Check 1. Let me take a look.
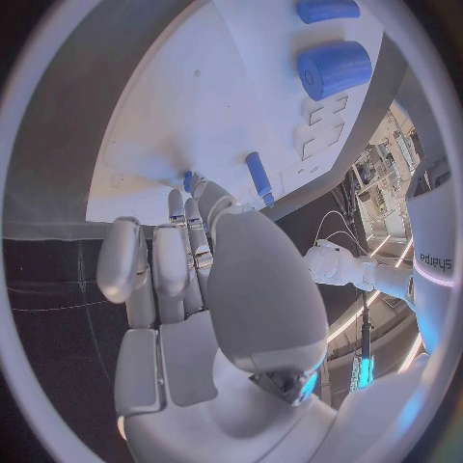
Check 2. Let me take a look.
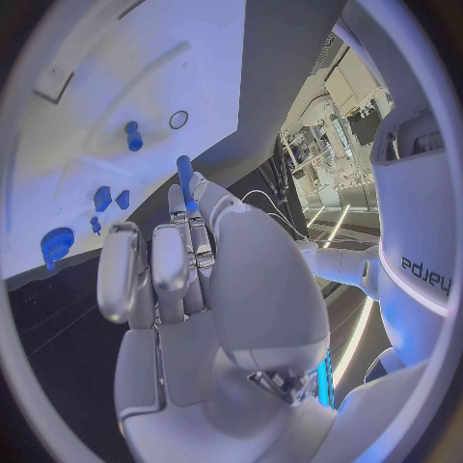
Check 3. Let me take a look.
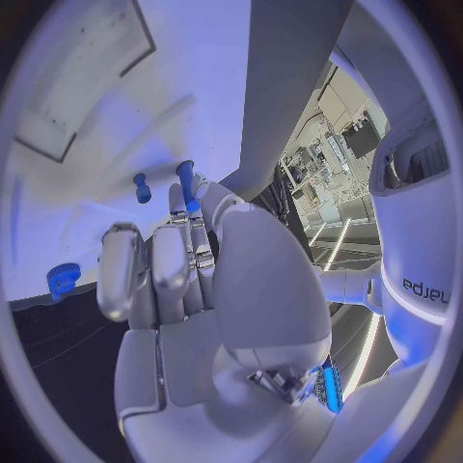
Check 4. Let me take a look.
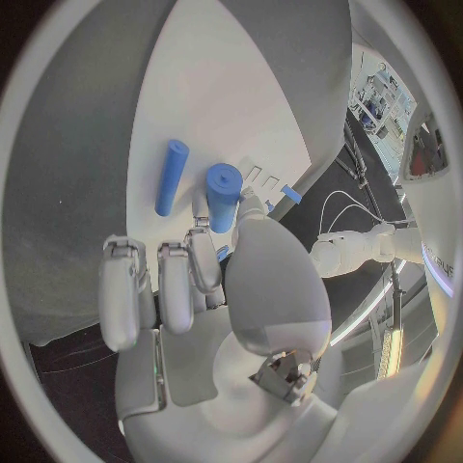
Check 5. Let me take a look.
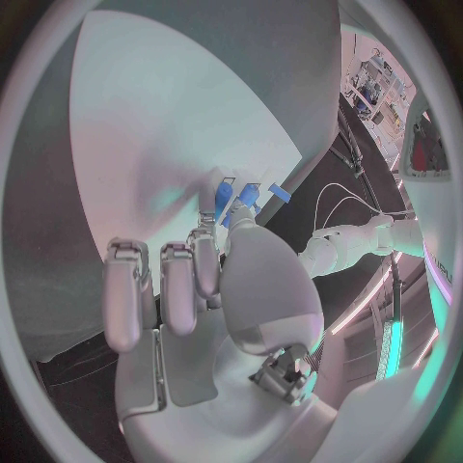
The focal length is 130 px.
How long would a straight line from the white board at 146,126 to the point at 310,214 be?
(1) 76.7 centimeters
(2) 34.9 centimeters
(1)
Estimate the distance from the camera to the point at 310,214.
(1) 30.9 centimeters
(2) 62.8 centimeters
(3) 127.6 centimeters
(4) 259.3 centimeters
(2)
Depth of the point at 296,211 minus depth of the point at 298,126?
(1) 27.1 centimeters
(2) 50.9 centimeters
(2)
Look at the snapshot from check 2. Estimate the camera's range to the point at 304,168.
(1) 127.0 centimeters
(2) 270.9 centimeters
(2)
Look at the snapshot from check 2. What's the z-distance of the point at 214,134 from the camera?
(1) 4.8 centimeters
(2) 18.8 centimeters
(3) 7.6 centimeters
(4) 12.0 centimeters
(2)
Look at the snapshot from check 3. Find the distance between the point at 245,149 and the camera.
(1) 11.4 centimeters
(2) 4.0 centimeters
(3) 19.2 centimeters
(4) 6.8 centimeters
(3)
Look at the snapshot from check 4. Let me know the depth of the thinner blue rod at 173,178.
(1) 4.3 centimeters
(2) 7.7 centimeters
(2)
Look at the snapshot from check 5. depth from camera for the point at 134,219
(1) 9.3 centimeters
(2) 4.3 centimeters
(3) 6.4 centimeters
(1)
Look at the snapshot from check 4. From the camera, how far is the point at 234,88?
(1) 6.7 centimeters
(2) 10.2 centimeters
(1)
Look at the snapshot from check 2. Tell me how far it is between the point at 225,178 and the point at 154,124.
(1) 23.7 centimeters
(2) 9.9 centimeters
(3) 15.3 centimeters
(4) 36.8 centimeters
(4)
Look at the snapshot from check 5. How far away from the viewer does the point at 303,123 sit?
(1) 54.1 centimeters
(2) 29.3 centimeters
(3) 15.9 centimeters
(3)
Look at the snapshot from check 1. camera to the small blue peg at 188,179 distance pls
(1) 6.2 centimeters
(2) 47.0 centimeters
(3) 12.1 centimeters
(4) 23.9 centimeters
(3)
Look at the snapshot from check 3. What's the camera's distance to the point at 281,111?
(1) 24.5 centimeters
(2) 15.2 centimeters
(2)
